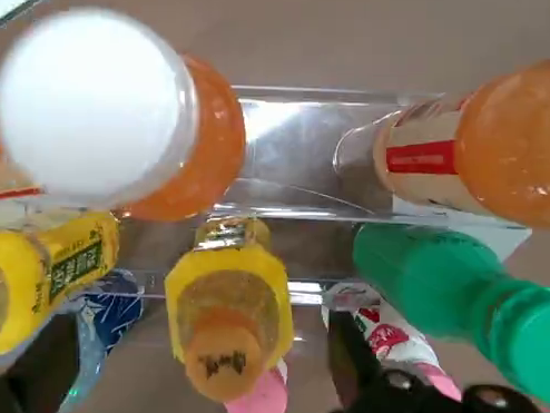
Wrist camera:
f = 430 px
What distance is the orange bottle at pixel x=116, y=123 from the robot's fingertips in cm? About 10 centimetres.
